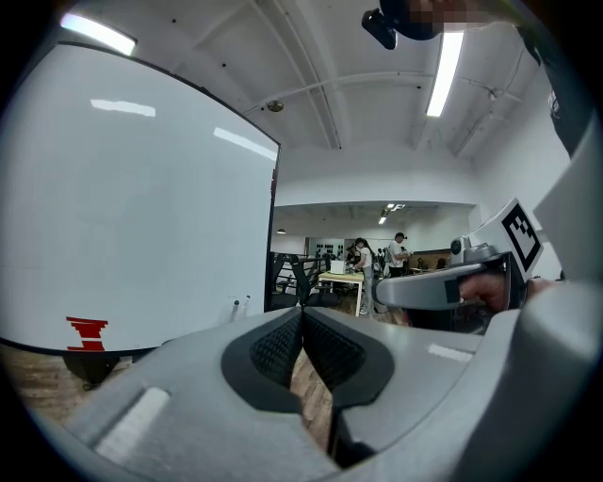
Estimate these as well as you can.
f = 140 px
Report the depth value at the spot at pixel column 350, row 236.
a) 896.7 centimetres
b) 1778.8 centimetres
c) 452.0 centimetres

c

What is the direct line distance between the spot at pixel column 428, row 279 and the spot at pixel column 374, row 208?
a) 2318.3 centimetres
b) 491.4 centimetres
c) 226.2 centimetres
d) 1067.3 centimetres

b

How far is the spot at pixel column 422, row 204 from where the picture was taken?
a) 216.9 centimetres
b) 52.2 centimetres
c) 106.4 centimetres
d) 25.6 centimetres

a

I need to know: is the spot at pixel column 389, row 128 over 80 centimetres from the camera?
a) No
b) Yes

b

